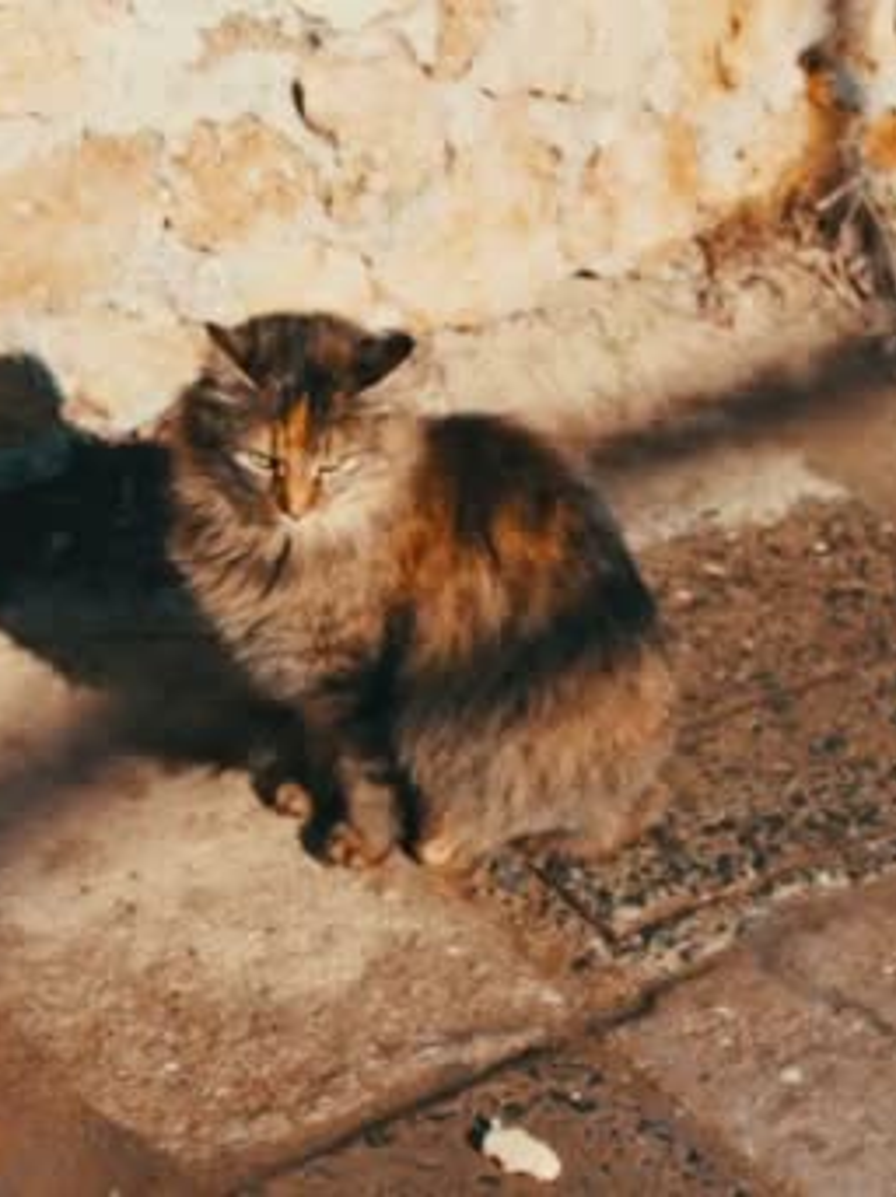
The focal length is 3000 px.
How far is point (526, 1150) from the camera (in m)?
4.22
